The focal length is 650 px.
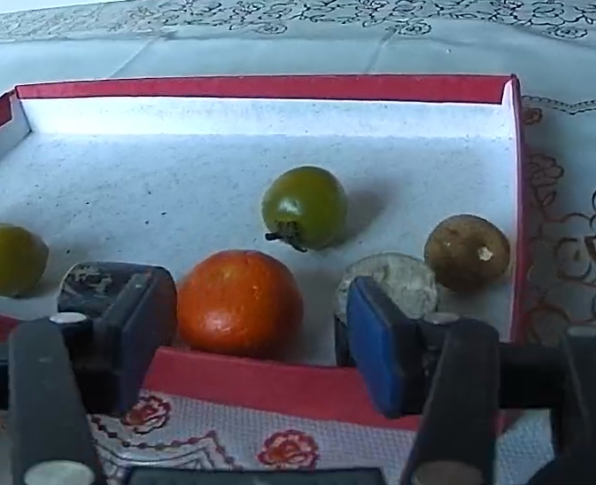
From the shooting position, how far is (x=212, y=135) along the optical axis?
1.225 feet

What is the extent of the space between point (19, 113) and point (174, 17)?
25.5cm

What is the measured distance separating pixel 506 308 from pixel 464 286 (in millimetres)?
18

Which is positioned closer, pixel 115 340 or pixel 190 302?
pixel 115 340

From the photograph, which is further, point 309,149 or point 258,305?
point 309,149

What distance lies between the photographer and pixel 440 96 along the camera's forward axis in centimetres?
32.4

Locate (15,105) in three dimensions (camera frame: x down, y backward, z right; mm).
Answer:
(-86, -399, -186)

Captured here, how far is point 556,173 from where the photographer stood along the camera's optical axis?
30.1 cm

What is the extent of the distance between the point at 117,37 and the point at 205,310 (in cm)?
42.7

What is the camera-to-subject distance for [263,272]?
0.221 meters

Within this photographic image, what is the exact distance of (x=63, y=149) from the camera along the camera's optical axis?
1.276 feet

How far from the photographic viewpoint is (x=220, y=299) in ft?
0.713

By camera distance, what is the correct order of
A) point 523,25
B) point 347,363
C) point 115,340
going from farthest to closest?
point 523,25 → point 347,363 → point 115,340

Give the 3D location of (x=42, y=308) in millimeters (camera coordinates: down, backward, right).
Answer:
(31, -270, -109)

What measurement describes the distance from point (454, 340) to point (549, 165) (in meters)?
0.244

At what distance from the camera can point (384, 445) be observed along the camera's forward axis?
19.8 centimetres

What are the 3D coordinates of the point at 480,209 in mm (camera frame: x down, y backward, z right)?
(-13, -283, 80)

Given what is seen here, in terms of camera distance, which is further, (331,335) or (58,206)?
(58,206)

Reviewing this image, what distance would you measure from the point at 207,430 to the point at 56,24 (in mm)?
586

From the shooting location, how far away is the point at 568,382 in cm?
8.1

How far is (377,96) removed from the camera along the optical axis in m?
0.333

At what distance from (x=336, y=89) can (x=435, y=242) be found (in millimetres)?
132

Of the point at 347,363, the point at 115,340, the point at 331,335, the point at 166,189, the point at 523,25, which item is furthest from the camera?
the point at 523,25
